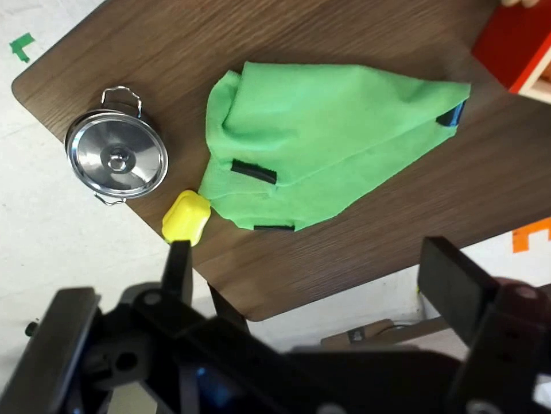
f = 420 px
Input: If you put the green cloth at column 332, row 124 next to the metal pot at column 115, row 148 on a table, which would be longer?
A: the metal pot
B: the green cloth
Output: B
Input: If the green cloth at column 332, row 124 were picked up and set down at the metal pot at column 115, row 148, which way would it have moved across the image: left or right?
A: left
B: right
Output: A
